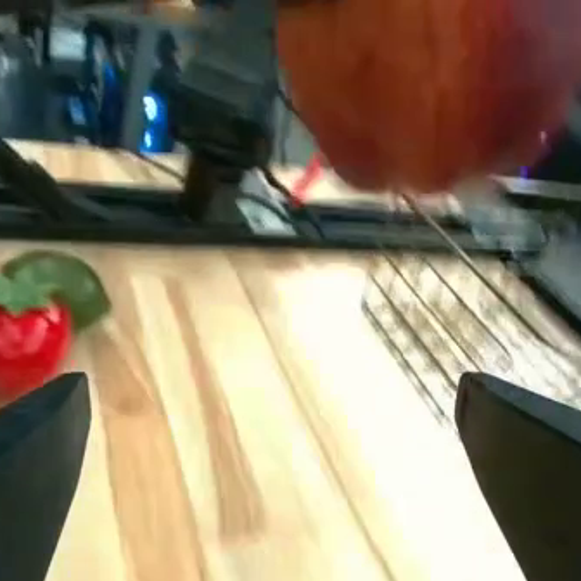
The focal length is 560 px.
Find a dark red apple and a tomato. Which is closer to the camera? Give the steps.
Dark red apple: pixel (434, 80), depth ≈ 9.9 cm
Tomato: pixel (12, 325), depth ≈ 31.3 cm
Compare the depths: 9.9 < 31.3
Closer to the camera: dark red apple
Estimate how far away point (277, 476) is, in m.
0.35
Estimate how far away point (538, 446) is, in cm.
8.8
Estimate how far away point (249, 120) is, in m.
0.46
